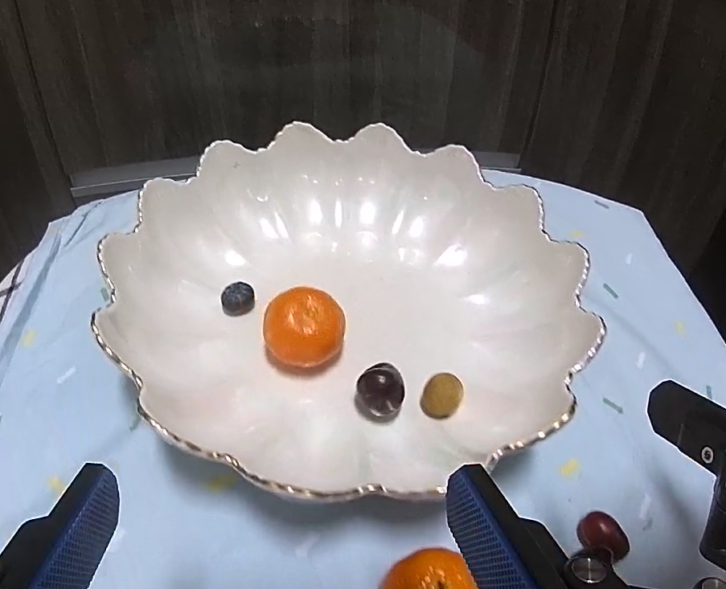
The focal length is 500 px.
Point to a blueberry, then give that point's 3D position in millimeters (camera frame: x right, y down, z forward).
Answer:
(238,297), at (-77, 2, 299)

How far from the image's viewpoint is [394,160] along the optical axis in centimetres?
36.3

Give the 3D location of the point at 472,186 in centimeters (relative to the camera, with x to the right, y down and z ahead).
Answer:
(8.0, -7.8, 34.8)

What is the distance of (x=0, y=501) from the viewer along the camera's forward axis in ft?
0.64

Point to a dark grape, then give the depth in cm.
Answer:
[381,390], 25.0 cm

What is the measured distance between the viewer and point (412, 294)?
0.34 m

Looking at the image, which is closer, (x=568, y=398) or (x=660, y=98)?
(x=568, y=398)

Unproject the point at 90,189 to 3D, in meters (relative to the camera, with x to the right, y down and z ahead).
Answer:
(-0.334, -0.139, 0.541)

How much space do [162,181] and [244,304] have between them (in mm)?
100

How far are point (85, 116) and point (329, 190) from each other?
33.6cm

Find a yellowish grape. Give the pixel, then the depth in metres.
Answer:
(441, 396), 0.257 metres

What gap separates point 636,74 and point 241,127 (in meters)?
0.51

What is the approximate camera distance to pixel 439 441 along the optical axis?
0.25 metres

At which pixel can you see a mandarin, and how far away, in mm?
(305,328), 263 mm

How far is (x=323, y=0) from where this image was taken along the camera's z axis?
0.45 metres

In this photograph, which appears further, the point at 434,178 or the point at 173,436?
the point at 434,178

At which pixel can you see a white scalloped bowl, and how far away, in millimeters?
(345, 243), 361 millimeters

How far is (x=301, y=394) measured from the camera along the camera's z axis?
0.27 meters

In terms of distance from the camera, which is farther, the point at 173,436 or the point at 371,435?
the point at 371,435

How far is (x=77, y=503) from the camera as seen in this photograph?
8.0 centimetres

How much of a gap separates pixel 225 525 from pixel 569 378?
184mm

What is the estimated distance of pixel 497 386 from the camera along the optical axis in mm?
276
